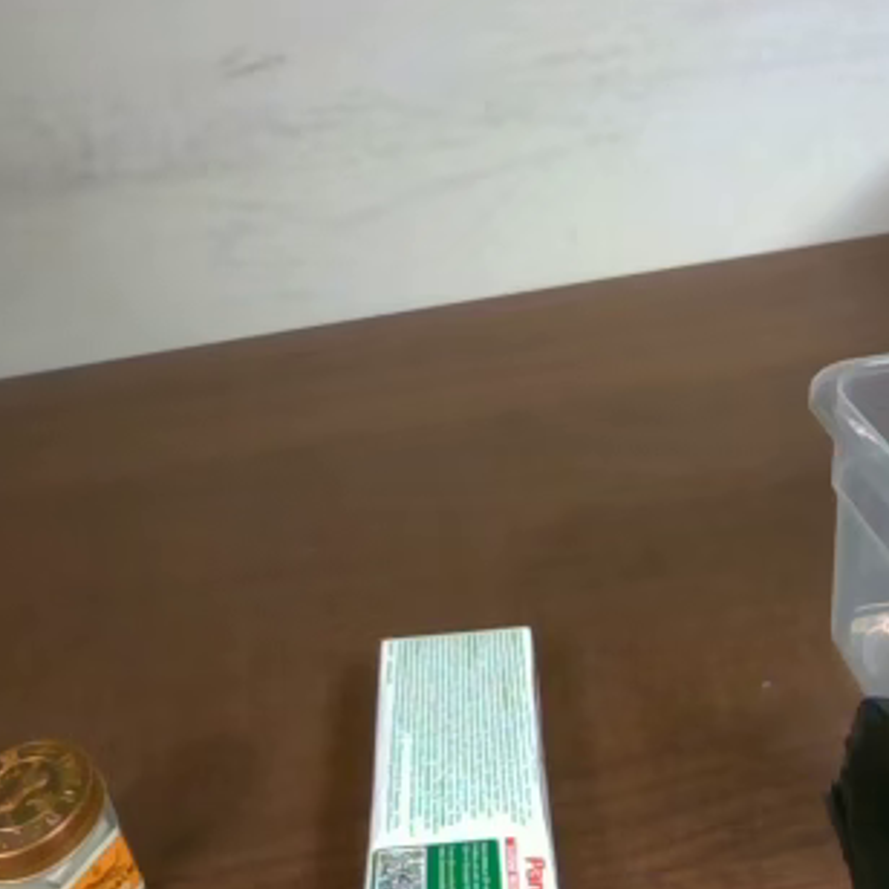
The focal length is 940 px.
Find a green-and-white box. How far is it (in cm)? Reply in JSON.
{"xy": [460, 852], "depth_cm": 24.3}
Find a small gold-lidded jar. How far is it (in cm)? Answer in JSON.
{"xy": [36, 838], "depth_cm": 23.8}
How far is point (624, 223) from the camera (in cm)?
61.3
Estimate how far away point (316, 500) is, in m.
0.449
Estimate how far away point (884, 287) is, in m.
0.562
